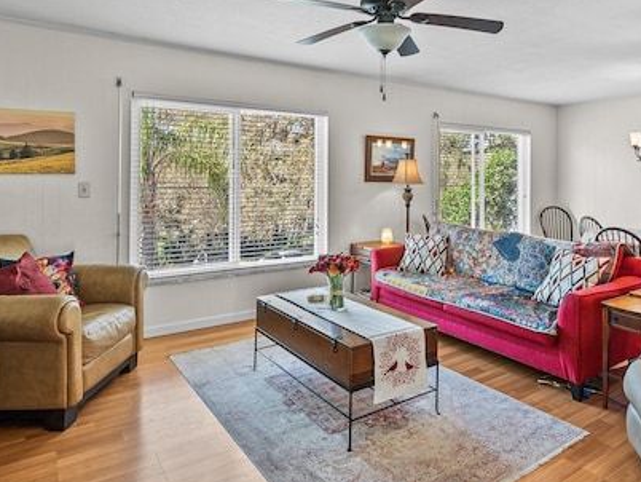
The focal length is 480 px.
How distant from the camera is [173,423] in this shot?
9.27 feet

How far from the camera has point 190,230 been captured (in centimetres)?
433

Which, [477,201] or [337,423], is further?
[477,201]

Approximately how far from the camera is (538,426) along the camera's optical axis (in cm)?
259

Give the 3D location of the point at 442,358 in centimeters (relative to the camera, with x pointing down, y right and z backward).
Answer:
(88, 95, -365)

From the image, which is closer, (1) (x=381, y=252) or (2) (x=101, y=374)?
(2) (x=101, y=374)

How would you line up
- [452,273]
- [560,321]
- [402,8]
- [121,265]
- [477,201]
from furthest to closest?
[477,201], [452,273], [121,265], [560,321], [402,8]

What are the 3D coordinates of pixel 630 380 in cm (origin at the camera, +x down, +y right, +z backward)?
(66, 148, -220)

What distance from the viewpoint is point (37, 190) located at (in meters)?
3.70

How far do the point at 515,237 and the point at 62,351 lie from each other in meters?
3.29

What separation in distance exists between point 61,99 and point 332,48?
2.14m

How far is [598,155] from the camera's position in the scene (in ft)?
20.8

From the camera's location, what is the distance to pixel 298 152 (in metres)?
4.78

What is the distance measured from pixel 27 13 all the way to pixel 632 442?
444 centimetres

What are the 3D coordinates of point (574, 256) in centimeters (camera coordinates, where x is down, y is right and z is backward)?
(10, 178, -317)

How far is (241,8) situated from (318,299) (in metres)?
2.00

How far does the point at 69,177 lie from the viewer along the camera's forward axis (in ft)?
12.5

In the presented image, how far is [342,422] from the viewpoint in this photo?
8.99ft

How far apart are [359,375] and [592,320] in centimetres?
151

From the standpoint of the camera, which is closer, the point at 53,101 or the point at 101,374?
the point at 101,374

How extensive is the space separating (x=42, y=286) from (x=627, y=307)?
3458 millimetres

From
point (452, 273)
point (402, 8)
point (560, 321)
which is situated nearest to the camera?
point (402, 8)

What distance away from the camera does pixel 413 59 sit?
432 centimetres
